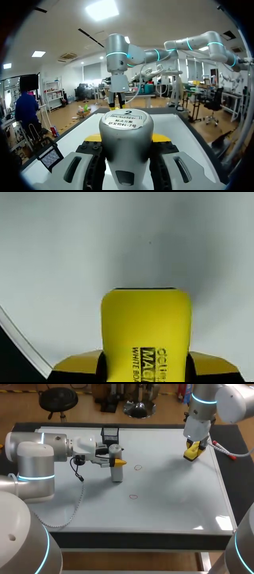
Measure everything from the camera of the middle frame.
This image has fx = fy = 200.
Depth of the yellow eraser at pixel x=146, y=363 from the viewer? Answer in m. 0.097 metres.
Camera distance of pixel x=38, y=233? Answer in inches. 7.2 inches.
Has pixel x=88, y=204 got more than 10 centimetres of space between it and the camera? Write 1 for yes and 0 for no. 1
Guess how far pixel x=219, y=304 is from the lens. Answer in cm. 17.0 centimetres.
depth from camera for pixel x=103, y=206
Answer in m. 0.174 metres.
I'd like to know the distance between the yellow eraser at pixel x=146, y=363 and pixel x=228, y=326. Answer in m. 0.113 metres.
